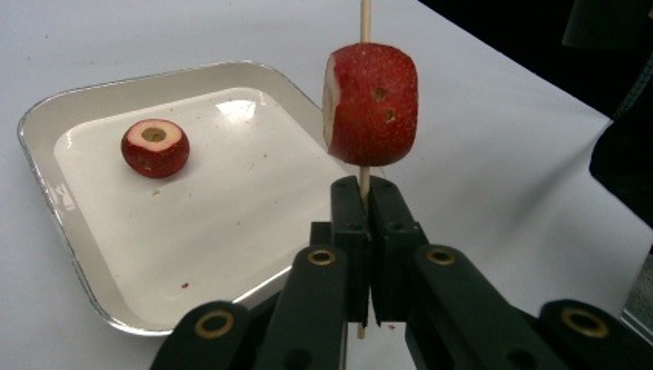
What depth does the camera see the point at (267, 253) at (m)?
0.163 m
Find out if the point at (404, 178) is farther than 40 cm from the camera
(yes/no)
No
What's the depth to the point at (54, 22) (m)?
0.245 m
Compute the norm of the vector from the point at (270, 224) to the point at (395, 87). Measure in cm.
11.4 cm
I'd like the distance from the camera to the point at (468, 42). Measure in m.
0.424 m
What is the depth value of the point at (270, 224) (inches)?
6.9 in
